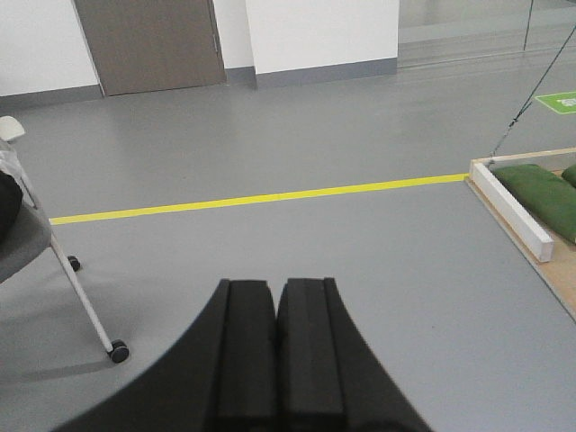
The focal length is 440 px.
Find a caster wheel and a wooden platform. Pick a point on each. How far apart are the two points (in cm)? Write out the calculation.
Caster wheel: at (119, 355), depth: about 120.8 cm
Wooden platform: at (549, 252), depth: about 130.7 cm
Gap across the image: about 124.6 cm
Depth gap = 130.7 - 120.8 = 9.9 cm
Straight-line distance = sqrt(gap across the image^2 + depth gap^2) = sqrt(124.6^2 + 9.9^2) = 125.0 cm
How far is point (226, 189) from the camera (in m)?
1.966
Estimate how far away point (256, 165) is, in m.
2.128
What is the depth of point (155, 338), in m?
1.278
